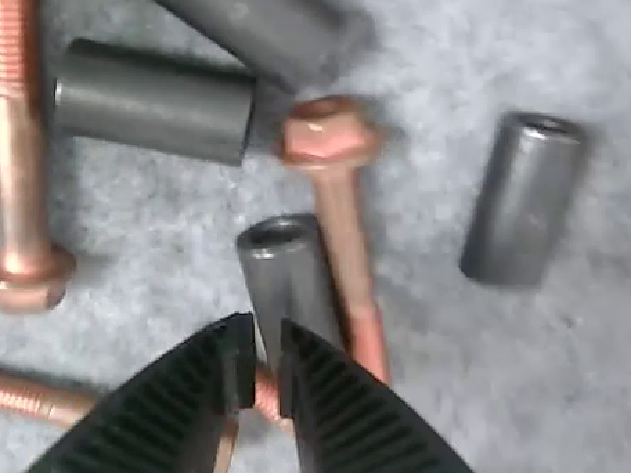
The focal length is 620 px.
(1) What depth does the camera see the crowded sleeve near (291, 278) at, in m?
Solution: 0.130 metres
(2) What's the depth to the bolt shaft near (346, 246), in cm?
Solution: 13.3 centimetres
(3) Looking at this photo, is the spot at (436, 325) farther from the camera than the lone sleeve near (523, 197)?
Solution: Yep
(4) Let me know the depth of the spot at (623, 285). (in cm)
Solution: 15.1 centimetres
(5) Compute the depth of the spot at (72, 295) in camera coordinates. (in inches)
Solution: 5.8 inches
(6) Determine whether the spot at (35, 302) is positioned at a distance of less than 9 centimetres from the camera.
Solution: Nope
